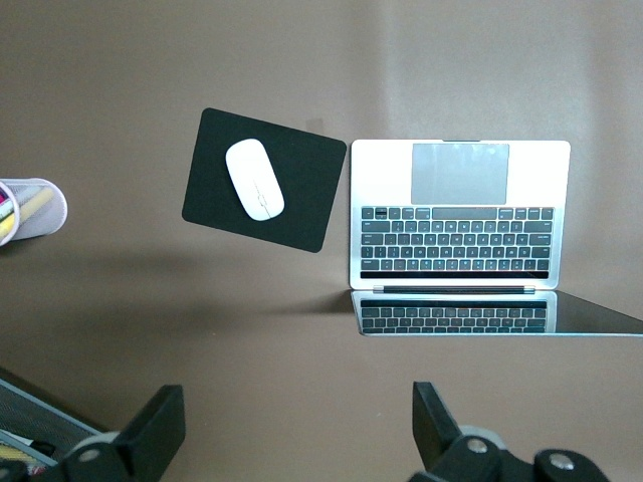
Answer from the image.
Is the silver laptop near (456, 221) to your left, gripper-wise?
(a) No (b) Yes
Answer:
a
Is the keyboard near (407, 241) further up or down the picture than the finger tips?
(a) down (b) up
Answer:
b
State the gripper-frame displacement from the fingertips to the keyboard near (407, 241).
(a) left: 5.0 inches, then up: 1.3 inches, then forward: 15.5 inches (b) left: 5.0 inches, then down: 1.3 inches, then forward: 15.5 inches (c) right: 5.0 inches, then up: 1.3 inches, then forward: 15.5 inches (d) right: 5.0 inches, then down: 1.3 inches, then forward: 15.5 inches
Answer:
c
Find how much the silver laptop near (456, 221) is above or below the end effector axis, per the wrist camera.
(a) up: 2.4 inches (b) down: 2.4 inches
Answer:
a
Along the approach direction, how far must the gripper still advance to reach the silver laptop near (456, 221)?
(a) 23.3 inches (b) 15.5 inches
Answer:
b
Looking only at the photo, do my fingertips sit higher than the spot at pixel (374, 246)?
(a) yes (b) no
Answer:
b
